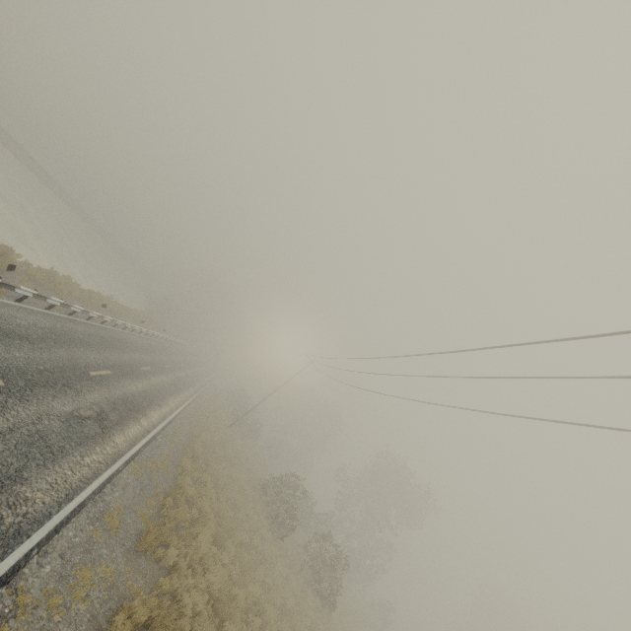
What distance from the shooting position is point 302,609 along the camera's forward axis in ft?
52.5

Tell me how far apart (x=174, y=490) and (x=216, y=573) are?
10.7 ft

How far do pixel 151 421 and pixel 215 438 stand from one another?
10.2 meters

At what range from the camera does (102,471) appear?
9586 millimetres

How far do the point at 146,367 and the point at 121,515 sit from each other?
14051mm

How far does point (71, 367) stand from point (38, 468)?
5.84 metres

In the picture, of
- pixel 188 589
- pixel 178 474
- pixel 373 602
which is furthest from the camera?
pixel 373 602

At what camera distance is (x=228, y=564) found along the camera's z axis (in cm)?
1290

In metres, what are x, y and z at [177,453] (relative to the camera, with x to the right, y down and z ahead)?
(-7.27, 7.27, 16.69)

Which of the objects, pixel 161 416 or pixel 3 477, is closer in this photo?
pixel 3 477

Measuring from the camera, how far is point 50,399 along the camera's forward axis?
962 cm

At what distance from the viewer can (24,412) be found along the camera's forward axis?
27.0 feet

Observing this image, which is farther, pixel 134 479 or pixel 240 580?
pixel 240 580

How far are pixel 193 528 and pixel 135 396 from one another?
7.22m

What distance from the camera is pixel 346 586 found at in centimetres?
2950

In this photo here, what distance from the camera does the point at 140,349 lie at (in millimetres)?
23938

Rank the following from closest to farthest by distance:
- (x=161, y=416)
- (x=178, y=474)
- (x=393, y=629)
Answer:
1. (x=178, y=474)
2. (x=161, y=416)
3. (x=393, y=629)

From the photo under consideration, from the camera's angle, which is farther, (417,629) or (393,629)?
(417,629)

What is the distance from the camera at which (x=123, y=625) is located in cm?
629

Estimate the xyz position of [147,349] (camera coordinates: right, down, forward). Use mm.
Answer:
(-13853, 2803, 26000)
